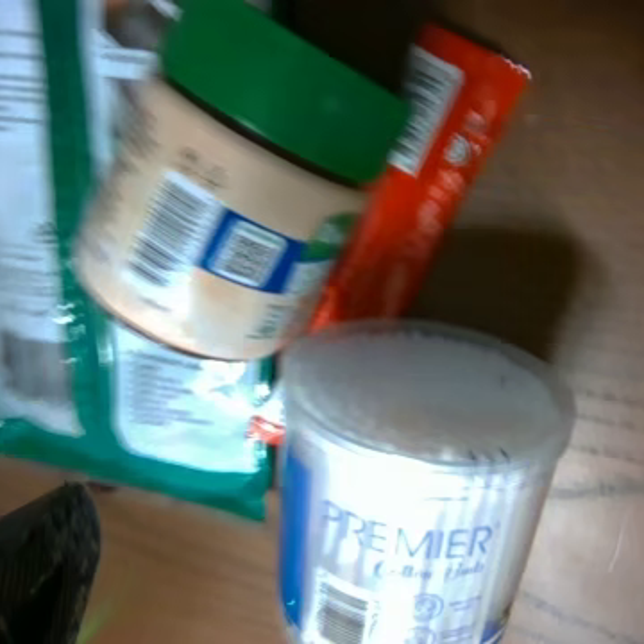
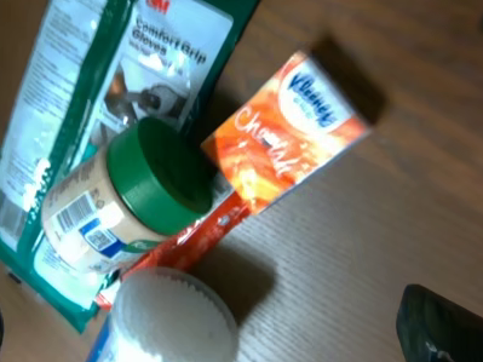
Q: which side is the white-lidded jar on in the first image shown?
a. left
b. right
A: b.
